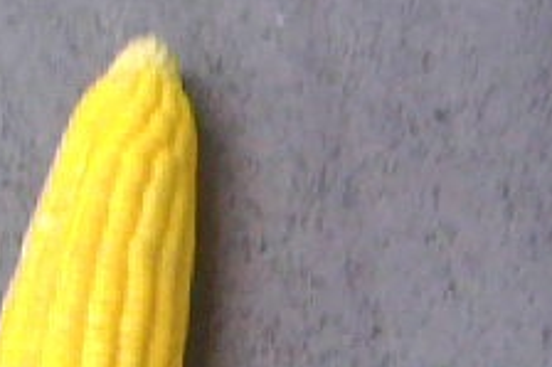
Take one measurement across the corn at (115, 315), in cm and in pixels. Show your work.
Real size ≈ 4.7 cm
Opposite edges: (11, 288), (182, 333)
Size in the image = √((182 − 11)² + (333 − 288)²) = 177 px
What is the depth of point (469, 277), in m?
0.36
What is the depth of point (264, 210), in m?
0.39
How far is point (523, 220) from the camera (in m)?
0.37
